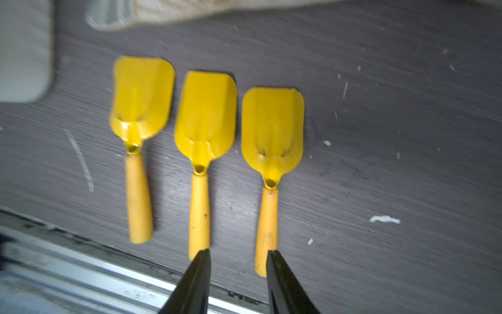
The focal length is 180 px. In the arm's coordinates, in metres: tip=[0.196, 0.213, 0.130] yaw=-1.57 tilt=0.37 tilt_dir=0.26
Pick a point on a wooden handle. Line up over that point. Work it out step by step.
Wooden handle: at (267, 225)
Spot straight below the gripper: (254, 191)
Offset right in the picture ≈ 0.016 m
Offset up in the picture ≈ -0.025 m
Picture right, in the arm's axes = (cos(yaw), sin(yaw)) = (cos(-1.57), sin(-1.57)) = (0.001, -1.000)
Picture up, in the arm's axes = (-sin(yaw), cos(yaw)) = (1.000, 0.001)
Move = offset right * picture right + offset up * picture up = 0.016 * (0.001, -1.000) + (-0.025) * (1.000, 0.001) = (-0.025, -0.016) m
Target = tip + move = (0.196, 0.213) + (-0.025, -0.016) = (0.171, 0.197) m
Length of the move = sqrt((-0.025)^2 + (-0.016)^2) = 0.030 m
Already lined up (within 0.02 m)? 0.030 >= 0.02, so no
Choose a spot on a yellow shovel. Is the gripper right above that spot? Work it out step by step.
Yellow shovel: at (143, 75)
Spot straight below the gripper: (254, 191)
Offset right in the picture ≈ -0.119 m
Offset up in the picture ≈ 0.121 m
Picture right, in the arm's axes = (cos(yaw), sin(yaw)) = (cos(-1.57), sin(-1.57)) = (0.001, -1.000)
Picture up, in the arm's axes = (-sin(yaw), cos(yaw)) = (1.000, 0.001)
Move = offset right * picture right + offset up * picture up = -0.119 * (0.001, -1.000) + 0.121 * (1.000, 0.001) = (0.121, 0.119) m
Target = tip + move = (0.196, 0.213) + (0.121, 0.119) = (0.317, 0.332) m
Length of the move = sqrt(0.121^2 + 0.119^2) = 0.170 m
Lined up (within 0.02 m)? 0.170 >= 0.02, so no
